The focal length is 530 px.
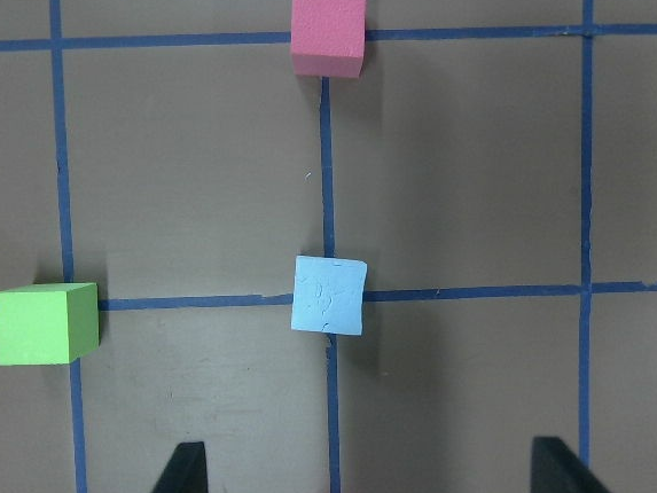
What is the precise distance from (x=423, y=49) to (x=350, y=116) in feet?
0.298

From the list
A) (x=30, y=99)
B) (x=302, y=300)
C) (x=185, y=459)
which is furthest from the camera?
(x=30, y=99)

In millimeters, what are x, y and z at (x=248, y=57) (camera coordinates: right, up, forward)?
(-74, 174, 491)

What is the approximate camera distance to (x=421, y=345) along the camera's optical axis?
0.505 m

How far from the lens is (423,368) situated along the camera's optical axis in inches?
19.91

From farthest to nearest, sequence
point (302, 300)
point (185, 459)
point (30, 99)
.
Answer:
1. point (30, 99)
2. point (302, 300)
3. point (185, 459)

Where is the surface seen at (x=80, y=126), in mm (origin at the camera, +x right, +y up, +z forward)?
(-229, 111, 491)

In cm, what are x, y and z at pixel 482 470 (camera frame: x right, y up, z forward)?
(14.9, -21.7, 51.0)

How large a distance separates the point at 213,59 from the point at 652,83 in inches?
16.11

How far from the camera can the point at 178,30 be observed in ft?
1.603

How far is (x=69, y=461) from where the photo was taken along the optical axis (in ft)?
1.652

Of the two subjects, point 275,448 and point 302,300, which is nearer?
point 302,300

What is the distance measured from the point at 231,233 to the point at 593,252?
1.125ft

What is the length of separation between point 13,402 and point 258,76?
0.387 meters

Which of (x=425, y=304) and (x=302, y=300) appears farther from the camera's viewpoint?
(x=425, y=304)

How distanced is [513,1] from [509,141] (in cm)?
12.8

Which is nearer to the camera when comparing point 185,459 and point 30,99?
point 185,459

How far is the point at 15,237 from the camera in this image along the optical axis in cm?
49.4

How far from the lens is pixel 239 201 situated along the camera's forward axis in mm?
497

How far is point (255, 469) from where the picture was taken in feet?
1.663

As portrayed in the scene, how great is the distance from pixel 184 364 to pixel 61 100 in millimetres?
270

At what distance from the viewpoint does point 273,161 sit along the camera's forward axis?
0.496m

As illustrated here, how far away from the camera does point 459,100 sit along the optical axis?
0.496 m
